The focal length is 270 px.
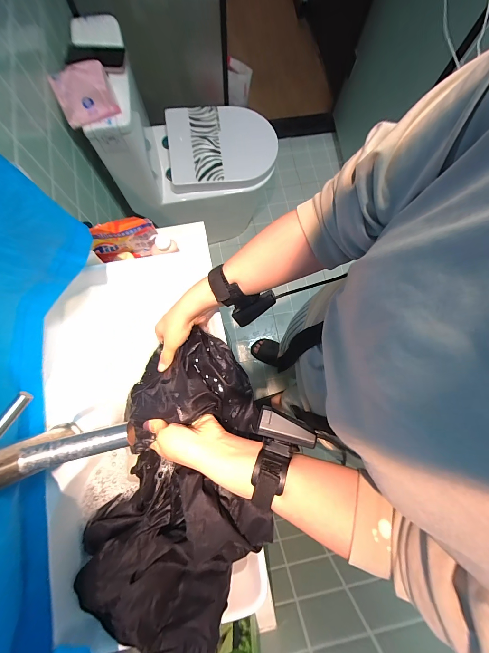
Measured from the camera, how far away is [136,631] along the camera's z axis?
0.33 metres

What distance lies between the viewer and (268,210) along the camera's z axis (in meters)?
1.54

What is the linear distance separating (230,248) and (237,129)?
20.71 inches

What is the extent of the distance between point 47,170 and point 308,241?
63.5cm

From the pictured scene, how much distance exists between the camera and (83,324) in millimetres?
511

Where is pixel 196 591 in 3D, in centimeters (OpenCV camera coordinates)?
(-6.3, 34.7, 35.7)

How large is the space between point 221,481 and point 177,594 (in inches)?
7.86

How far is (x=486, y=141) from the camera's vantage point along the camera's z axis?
158mm

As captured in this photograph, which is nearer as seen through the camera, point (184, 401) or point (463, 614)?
point (463, 614)

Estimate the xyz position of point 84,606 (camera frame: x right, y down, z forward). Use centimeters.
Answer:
(-22.6, 39.6, 38.6)

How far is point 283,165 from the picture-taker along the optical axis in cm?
157.1

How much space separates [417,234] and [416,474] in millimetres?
160

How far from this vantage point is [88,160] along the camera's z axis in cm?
83.3

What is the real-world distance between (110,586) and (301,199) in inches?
64.29

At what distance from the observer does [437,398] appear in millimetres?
172

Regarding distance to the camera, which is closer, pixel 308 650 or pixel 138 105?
pixel 308 650

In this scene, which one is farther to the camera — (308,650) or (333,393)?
(308,650)

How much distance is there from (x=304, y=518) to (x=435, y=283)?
24.7cm

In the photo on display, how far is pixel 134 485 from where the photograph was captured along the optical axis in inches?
17.26

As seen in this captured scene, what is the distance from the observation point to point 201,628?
327 millimetres

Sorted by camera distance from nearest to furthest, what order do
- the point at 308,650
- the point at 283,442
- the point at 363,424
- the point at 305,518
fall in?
the point at 363,424 → the point at 305,518 → the point at 283,442 → the point at 308,650

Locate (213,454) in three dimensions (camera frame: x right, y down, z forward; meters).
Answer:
(-0.036, 0.148, 0.317)

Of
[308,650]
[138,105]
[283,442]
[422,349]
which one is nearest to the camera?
[422,349]
